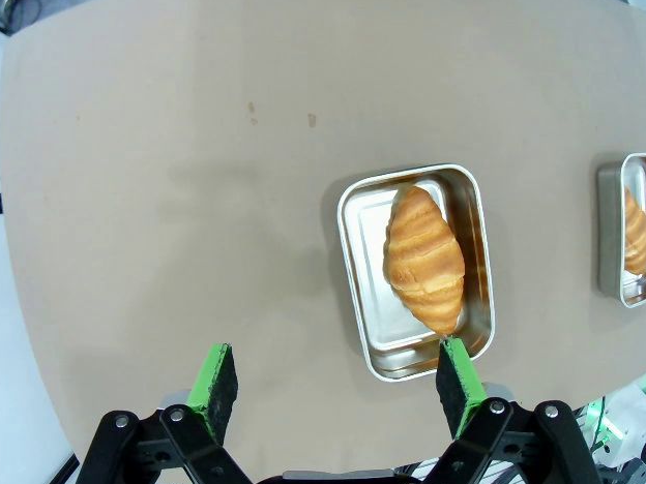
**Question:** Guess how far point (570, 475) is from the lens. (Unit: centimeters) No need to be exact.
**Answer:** 6 cm.

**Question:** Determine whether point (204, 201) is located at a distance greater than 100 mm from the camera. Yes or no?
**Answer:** Yes.

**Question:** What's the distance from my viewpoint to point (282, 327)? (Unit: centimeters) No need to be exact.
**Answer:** 36 cm.

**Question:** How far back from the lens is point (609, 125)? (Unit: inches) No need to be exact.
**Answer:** 14 in.

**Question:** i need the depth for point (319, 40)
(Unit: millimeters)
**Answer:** 332 mm.

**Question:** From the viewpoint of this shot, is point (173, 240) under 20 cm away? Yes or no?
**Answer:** No.

